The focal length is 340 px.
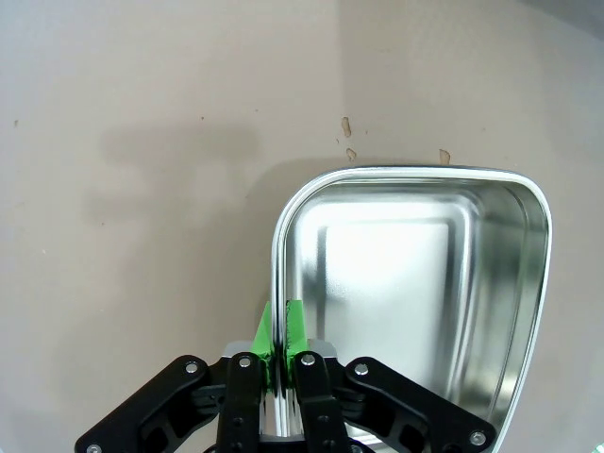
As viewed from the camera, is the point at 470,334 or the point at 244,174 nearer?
the point at 244,174

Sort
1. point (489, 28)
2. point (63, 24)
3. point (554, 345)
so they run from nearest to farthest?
1. point (63, 24)
2. point (489, 28)
3. point (554, 345)

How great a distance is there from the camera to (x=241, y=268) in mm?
172

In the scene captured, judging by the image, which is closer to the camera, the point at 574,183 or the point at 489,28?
the point at 489,28

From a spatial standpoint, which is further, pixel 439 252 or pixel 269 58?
pixel 439 252

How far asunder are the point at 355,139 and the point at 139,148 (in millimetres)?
109

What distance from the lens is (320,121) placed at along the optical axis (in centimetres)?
16.4

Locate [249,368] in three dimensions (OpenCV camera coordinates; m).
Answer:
(-0.017, 0.044, 0.102)

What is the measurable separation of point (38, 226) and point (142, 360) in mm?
98

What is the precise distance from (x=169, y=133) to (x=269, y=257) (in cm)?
8.0

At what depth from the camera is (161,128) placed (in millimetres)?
155

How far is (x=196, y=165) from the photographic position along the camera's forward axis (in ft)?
0.527

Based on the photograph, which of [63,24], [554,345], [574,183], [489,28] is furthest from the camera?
[554,345]

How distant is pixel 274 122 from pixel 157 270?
96 mm

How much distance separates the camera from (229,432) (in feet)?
0.248

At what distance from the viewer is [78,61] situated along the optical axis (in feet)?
0.464

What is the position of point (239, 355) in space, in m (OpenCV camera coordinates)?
(-0.021, 0.042, 0.109)

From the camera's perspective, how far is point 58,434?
17.5 centimetres

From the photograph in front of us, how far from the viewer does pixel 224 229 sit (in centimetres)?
16.8

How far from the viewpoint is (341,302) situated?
0.178 metres

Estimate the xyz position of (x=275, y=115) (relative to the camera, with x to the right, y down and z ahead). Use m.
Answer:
(-0.013, -0.057, 0.161)

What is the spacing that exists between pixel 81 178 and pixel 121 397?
0.134 meters

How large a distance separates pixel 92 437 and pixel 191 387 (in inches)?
1.41
